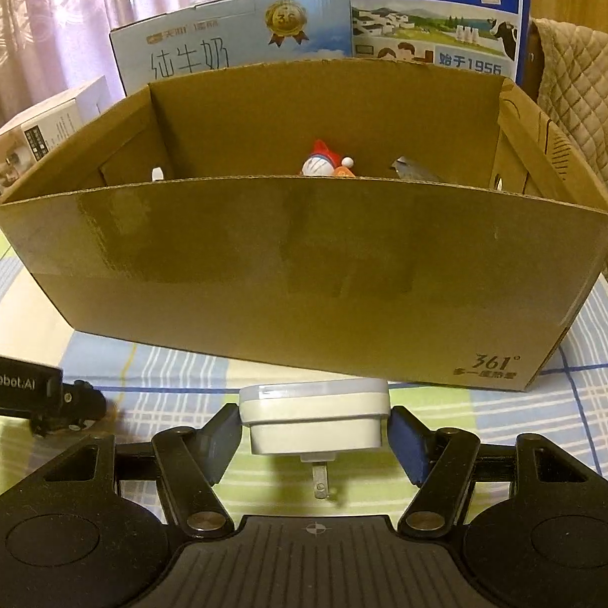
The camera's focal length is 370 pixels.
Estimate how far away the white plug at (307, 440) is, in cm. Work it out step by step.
Actual size ≈ 4.7 cm
Endpoints: (251, 444), (380, 435)
Apparent size = √((380 - 251)² + (444 - 435)²) = 129 px
Distance from the camera = focal length × actual size / apparent size = 370 × 4.7 / 129 = 13.5 cm
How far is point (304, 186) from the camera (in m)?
0.121
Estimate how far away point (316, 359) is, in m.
0.212
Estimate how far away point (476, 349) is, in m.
0.175
